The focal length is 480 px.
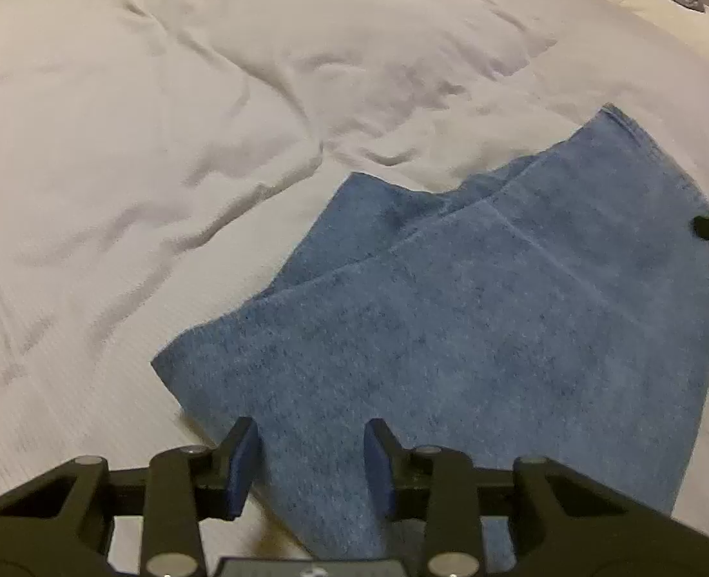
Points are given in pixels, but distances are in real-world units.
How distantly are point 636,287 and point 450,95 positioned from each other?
289 millimetres

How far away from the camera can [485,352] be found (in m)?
0.221

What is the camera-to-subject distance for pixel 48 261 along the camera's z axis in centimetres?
27.0

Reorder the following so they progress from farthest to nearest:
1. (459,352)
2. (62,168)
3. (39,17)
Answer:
(39,17) → (62,168) → (459,352)

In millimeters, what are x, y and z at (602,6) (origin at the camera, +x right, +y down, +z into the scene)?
(483, -541, 708)

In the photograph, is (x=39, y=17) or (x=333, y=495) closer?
(x=333, y=495)

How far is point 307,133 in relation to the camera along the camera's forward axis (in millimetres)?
399

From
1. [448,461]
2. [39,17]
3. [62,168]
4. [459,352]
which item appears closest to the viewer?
[448,461]

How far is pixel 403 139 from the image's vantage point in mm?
417

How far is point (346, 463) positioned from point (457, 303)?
0.101 m

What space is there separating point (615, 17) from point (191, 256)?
0.851 metres

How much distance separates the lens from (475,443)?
0.190 m

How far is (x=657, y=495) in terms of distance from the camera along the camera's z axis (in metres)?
0.186

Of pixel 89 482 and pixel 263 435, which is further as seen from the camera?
pixel 263 435

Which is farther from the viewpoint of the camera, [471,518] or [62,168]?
[62,168]

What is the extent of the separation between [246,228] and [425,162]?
0.556ft

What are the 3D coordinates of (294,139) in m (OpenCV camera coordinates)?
(-0.050, -0.126, 0.389)

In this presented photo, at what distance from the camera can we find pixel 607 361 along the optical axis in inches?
9.23

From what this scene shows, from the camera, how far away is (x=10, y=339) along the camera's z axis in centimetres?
22.7

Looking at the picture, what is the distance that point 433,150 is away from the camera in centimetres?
40.9

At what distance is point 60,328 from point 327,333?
0.531 feet

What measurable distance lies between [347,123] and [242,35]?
178 millimetres

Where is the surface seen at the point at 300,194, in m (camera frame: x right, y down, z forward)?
(-0.039, -0.069, 0.343)
